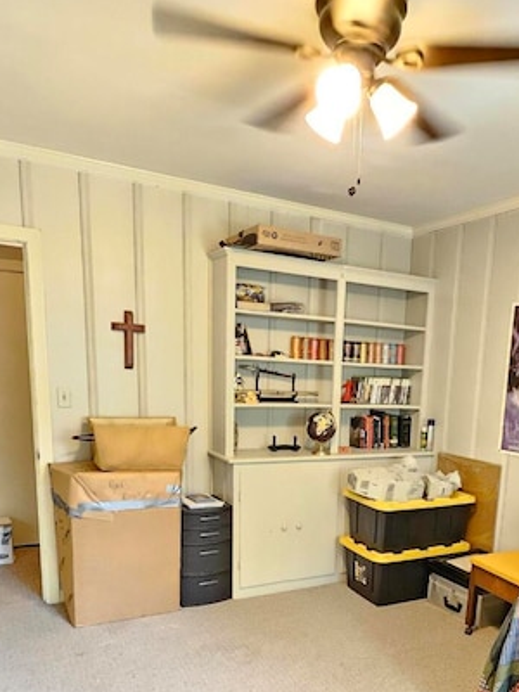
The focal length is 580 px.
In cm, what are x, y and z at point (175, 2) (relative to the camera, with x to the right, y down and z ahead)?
(-23, -99, 212)

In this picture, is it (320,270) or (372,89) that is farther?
(320,270)

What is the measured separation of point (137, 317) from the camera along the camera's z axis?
3794 millimetres

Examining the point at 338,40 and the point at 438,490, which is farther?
the point at 438,490

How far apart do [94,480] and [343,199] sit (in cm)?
237

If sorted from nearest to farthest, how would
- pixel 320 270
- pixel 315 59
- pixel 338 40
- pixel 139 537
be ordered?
pixel 338 40 < pixel 315 59 < pixel 139 537 < pixel 320 270

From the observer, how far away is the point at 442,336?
4.16 meters

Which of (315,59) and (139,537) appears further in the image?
(139,537)

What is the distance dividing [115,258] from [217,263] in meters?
0.60

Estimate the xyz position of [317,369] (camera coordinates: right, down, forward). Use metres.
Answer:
(0.44, 0.22, 4.22)

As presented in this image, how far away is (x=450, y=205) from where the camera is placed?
389cm

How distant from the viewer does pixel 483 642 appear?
281 cm

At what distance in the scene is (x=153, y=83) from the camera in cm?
263

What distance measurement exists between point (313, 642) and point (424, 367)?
2.20m

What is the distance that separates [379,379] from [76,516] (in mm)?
2249

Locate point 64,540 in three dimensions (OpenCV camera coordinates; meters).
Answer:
(-1.10, 1.14, 3.30)

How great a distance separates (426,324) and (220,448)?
177 cm

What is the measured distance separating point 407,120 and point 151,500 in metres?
2.31

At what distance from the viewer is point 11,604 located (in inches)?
134

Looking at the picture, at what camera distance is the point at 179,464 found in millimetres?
3495

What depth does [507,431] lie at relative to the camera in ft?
11.5

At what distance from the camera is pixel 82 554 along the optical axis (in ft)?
10.2

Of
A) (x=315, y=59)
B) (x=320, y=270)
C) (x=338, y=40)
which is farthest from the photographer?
(x=320, y=270)
